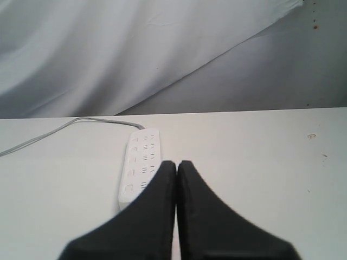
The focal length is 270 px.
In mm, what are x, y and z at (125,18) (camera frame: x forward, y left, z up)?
(958, 172, 359)

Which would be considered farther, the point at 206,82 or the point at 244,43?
the point at 206,82

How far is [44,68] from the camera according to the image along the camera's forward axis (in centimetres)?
114.7

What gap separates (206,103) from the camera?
3.372 feet

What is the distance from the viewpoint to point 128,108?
3.721 feet

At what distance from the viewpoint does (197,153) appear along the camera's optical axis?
554 millimetres

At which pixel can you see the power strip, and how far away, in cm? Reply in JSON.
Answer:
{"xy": [140, 163], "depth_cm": 50.7}

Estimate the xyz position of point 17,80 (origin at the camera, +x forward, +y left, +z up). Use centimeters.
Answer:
(121.9, 70.6, 17.3)

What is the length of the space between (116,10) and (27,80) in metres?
0.553

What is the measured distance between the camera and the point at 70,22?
1025mm

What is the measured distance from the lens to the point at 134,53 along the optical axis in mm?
1010

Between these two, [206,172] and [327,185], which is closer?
[327,185]

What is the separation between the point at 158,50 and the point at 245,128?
50.6 cm

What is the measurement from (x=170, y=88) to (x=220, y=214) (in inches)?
38.37

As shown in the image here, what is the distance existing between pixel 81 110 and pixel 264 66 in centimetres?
77.8

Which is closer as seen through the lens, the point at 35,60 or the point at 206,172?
the point at 206,172

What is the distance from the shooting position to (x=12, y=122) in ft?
3.127

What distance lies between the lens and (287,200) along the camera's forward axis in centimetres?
39.7
